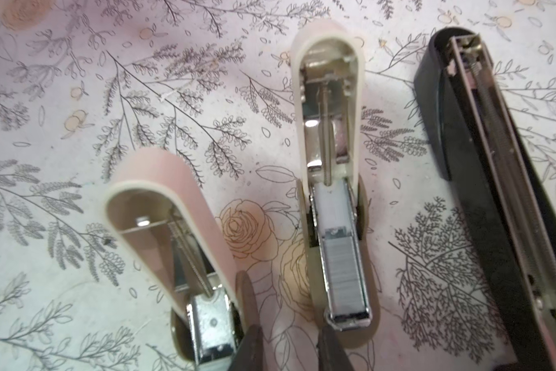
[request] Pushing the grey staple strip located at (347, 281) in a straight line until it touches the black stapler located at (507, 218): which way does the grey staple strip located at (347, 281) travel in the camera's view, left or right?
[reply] right
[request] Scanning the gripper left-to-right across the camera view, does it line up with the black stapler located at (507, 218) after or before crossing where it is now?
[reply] after
